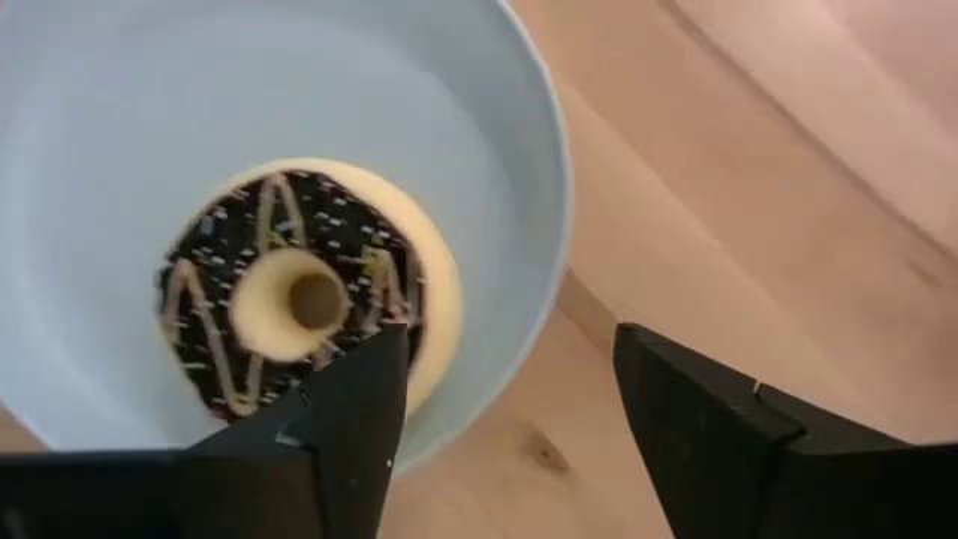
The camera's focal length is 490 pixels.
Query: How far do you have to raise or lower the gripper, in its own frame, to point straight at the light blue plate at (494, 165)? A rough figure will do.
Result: Move 3 cm up.
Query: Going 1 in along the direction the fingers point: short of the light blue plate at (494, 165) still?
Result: yes
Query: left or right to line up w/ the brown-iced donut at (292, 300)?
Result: Left, judging by the image.
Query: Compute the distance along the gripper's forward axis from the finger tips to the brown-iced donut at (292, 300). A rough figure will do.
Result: I'd say 3 cm.
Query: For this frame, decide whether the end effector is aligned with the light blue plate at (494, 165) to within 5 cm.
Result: yes
